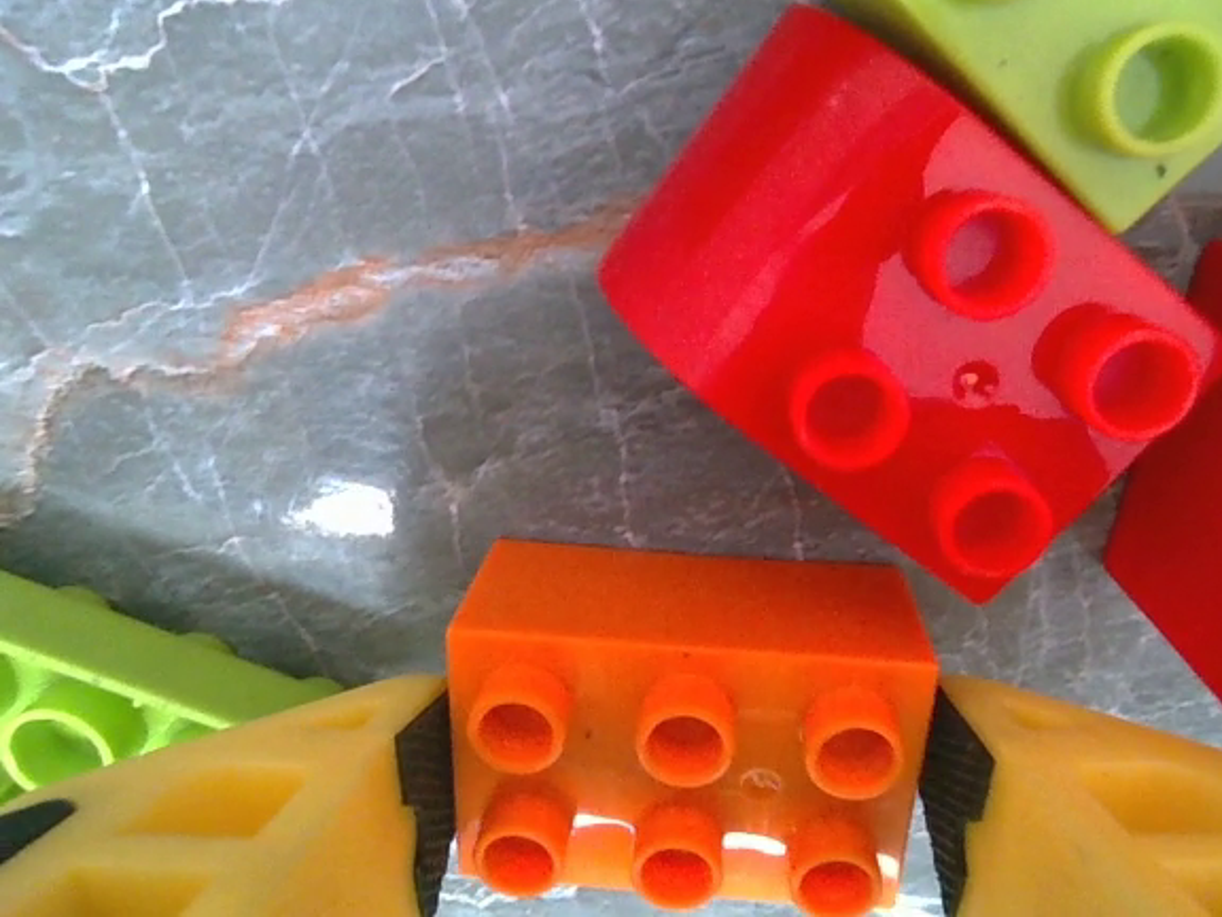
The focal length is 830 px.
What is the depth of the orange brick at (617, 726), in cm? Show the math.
Real span ~ 4.9 cm
Endpoints: (453, 715), (923, 747)
Span in pixels = sqrt((923 - 453)**2 + (747 - 715)**2) = 471 px
Distance = focal length * real span / span in pixels = 830 * 4.9 / 471 = 8.6 cm
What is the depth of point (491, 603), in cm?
8.6
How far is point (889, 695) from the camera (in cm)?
8.3
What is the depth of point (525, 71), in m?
0.082
